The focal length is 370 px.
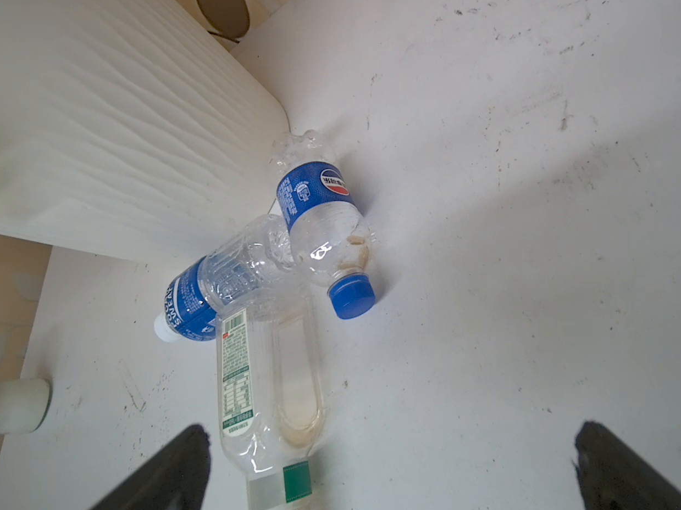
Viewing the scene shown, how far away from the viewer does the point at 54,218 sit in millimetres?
295

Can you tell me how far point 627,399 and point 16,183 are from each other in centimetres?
38.1

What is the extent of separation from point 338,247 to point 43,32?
21.4 cm

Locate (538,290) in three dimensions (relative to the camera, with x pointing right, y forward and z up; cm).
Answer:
(12.4, 21.6, -2.0)

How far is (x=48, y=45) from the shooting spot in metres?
0.244

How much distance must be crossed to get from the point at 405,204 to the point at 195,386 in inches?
10.73

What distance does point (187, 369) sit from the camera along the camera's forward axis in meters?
0.413

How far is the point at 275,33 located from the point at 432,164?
358 millimetres

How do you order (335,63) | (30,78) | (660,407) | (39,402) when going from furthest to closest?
(39,402)
(335,63)
(30,78)
(660,407)

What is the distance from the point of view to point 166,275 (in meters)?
0.498

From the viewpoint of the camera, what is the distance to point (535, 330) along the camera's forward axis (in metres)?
0.211

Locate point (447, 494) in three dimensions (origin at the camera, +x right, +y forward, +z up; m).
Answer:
(0.065, 0.219, -0.133)

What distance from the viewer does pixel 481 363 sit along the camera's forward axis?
0.226 metres

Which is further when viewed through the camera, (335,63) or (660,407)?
(335,63)

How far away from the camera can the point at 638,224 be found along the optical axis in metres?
0.191

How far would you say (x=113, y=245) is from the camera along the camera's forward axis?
1.113 ft

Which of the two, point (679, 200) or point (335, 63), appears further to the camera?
point (335, 63)

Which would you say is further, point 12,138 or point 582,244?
point 12,138

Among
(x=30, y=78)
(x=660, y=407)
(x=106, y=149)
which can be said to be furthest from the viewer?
(x=106, y=149)

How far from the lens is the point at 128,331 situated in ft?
1.684

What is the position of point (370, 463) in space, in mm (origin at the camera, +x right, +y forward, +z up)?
(23, 254, -131)

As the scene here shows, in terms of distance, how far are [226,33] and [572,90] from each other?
0.506m
